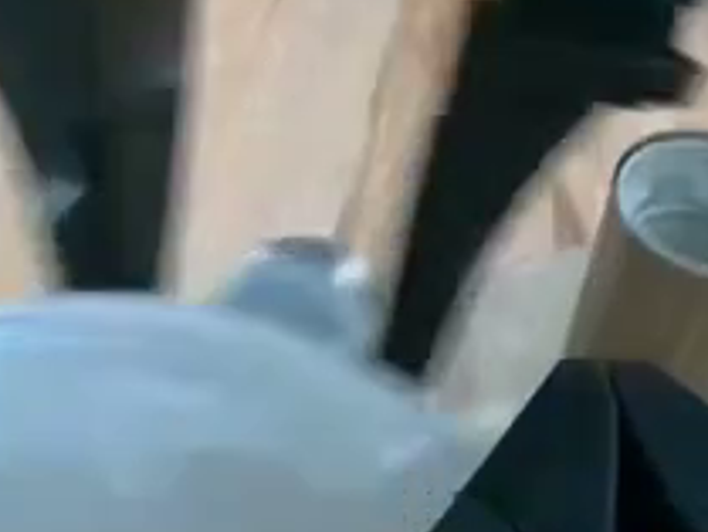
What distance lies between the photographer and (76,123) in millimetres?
142

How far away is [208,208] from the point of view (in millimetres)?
300

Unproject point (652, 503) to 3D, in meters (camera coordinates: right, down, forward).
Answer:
(0.022, 0.018, 0.080)

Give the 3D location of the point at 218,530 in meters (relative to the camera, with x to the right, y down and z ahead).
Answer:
(-0.012, 0.023, 0.102)

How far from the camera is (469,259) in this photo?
14.3cm

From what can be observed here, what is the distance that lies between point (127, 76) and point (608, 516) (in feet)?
0.31

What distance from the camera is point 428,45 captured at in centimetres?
35.6

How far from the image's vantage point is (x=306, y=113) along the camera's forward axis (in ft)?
1.08

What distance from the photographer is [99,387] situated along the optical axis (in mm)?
109

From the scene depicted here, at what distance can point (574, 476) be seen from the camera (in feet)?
0.25

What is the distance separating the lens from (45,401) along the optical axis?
10.8 centimetres

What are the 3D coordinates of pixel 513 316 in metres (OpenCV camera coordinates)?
(0.041, 0.013, 0.277)

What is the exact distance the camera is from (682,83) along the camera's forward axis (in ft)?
0.43
